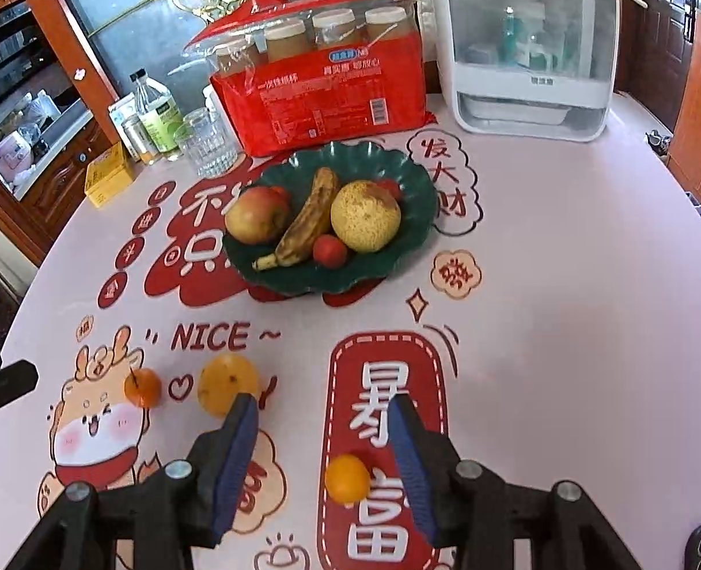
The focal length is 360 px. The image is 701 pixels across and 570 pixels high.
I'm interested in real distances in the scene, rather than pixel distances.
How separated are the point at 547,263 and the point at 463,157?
0.193 metres

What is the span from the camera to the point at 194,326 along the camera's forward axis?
13.53 inches

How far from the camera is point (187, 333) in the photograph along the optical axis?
0.340 m

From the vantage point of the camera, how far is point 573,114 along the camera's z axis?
1.316ft

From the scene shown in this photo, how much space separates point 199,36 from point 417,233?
15.57 inches

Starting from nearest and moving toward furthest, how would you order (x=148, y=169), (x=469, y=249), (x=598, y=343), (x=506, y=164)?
(x=598, y=343), (x=469, y=249), (x=506, y=164), (x=148, y=169)

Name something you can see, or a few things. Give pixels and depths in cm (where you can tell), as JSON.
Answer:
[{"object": "banana", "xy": [306, 227], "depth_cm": 34.2}, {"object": "small tangerine", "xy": [142, 387], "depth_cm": 27.5}, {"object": "dark green plate", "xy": [413, 213], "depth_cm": 35.9}, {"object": "pear", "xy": [366, 215], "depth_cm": 31.1}, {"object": "white appliance", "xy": [528, 46], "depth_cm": 33.4}, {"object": "glass", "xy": [205, 141]}]

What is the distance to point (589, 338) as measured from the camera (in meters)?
0.262

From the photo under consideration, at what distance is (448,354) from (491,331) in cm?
4.4

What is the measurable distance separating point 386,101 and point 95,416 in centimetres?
54.3

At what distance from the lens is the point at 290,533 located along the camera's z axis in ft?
0.701

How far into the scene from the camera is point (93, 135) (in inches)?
50.81

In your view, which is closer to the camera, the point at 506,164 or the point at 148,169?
the point at 506,164

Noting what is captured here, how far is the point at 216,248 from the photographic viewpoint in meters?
0.410

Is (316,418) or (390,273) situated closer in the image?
(316,418)

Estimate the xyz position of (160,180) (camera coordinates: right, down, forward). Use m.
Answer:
(-0.341, -0.199, 0.557)

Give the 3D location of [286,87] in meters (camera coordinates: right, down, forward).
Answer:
(-0.080, -0.265, 0.412)

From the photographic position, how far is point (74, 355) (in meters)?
0.353
